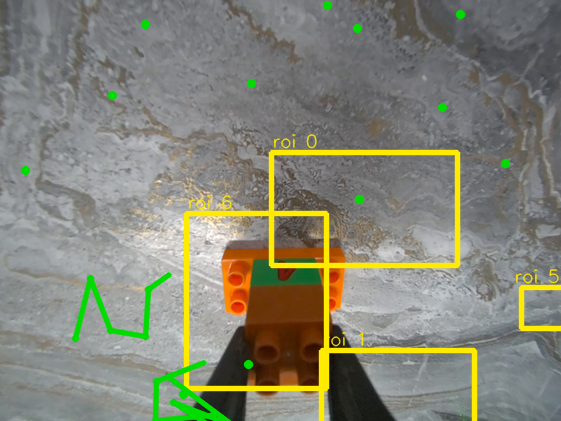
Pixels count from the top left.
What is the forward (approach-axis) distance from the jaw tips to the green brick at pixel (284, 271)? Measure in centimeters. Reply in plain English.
The green brick at pixel (284, 271): 2.1cm.
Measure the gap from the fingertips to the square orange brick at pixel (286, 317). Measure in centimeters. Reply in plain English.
1.8cm.
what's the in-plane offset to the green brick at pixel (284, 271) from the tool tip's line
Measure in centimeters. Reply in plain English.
About 0.4cm left and 1.5cm up.
